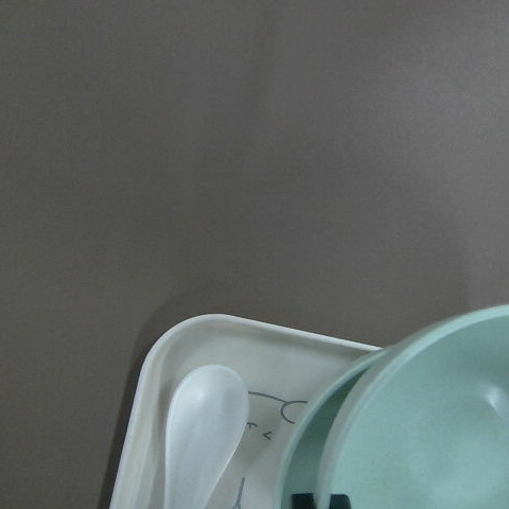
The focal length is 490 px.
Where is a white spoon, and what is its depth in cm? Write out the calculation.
Location: (207, 416)
Endpoints: (165, 436), (239, 437)
Size in the image = √((239 - 165)² + (437 - 436)²) = 74 px
Physical size ≈ 3.4 cm
Distance from the camera = focal length × physical size / size in the image = 490 × 3.4 / 74 = 22.5 cm
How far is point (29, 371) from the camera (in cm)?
23.2
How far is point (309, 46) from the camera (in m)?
0.248
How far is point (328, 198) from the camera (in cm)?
25.0
